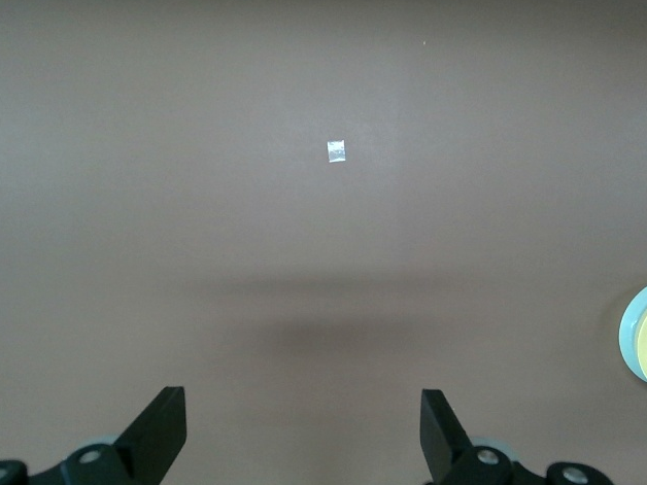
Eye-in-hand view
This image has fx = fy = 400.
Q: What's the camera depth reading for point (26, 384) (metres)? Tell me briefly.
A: Depth: 0.65 m.
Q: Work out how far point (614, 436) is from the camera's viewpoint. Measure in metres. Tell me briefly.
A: 0.62 m, roughly.
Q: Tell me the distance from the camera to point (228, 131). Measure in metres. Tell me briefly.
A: 0.58 m or so.
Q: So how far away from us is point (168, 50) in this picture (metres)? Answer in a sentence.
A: Point (168, 50) sits about 0.57 m away.
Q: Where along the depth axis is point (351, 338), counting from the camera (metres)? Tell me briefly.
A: 0.62 m, roughly.
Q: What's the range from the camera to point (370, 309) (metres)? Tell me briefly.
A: 0.61 m.
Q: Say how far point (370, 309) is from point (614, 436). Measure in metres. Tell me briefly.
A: Just about 0.44 m.
